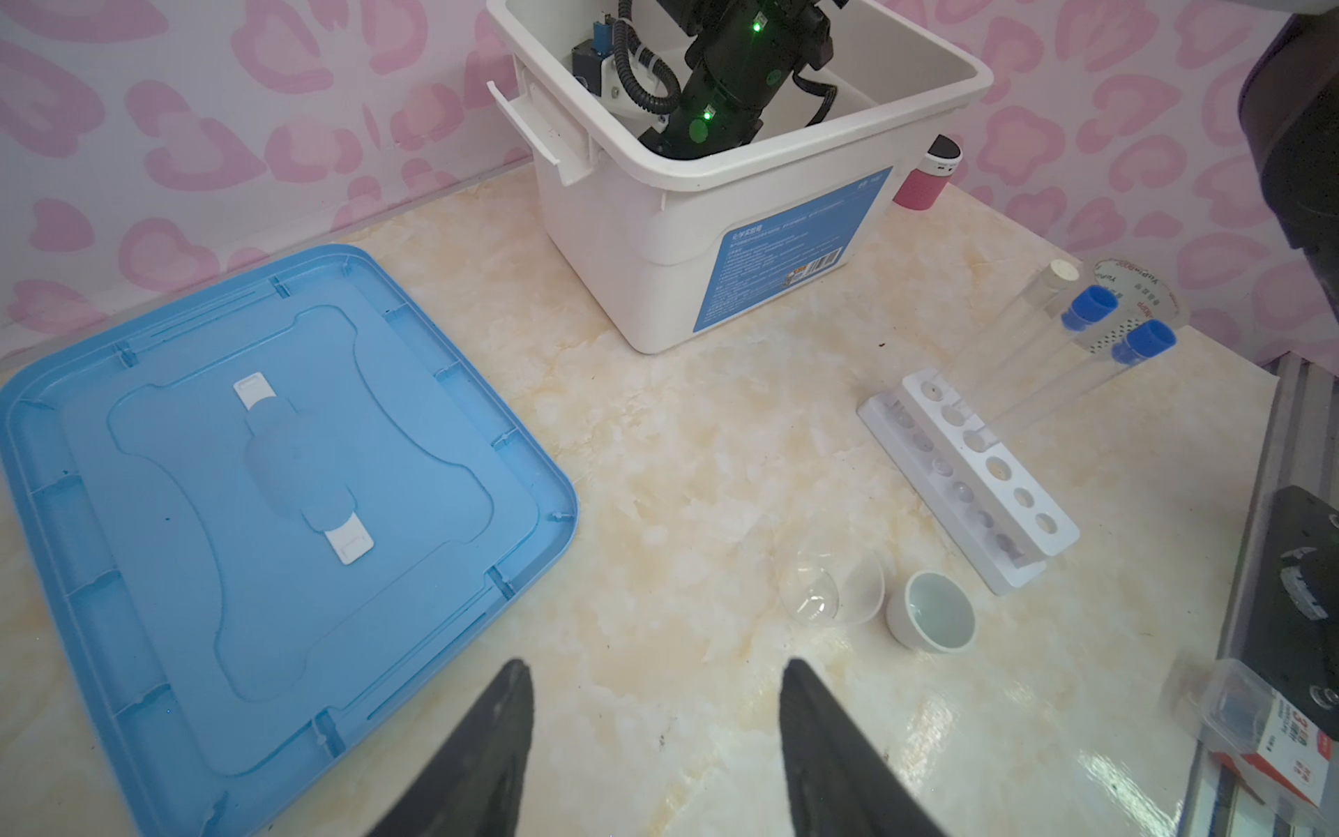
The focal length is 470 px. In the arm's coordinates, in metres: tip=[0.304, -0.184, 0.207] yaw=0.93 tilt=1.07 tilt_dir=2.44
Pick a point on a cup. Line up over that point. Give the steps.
Cup: at (932, 614)
Going straight down, the gripper lands at: (608, 735)
Gap right in the image ~ 0.202 m
Gap up in the image ~ 0.058 m
Image right, in the arm's axes = (cos(yaw), sin(yaw)) = (cos(0.93), sin(0.93)) = (0.598, 0.802)
Image up, in the arm's axes = (-sin(yaw), cos(yaw)) = (-0.802, 0.598)
Move = gap right * image right + gap up * image up = 0.202 * (0.598, 0.802) + 0.058 * (-0.802, 0.598) = (0.074, 0.197) m
New position = tip + move = (0.304, -0.184) + (0.074, 0.197) = (0.378, 0.013) m
Distance to move = sqrt(0.074**2 + 0.197**2) = 0.210 m
Lined up to begin with (within 0.02 m)? 0.210 >= 0.02, so no
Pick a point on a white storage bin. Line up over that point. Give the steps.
White storage bin: at (685, 239)
Going straight down, the gripper lands at: (608, 735)
Gap right in the image ~ 0.033 m
Gap up in the image ~ 0.240 m
Image right, in the arm's axes = (cos(yaw), sin(yaw)) = (cos(0.93), sin(0.93)) = (0.598, 0.802)
Image up, in the arm's axes = (-sin(yaw), cos(yaw)) = (-0.802, 0.598)
Move = gap right * image right + gap up * image up = 0.033 * (0.598, 0.802) + 0.240 * (-0.802, 0.598) = (-0.173, 0.170) m
New position = tip + move = (0.304, -0.184) + (-0.173, 0.170) = (0.131, -0.014) m
Distance to move = sqrt((-0.173)**2 + 0.170**2) = 0.243 m
Lined up to begin with (within 0.02 m)? 0.243 >= 0.02, so no
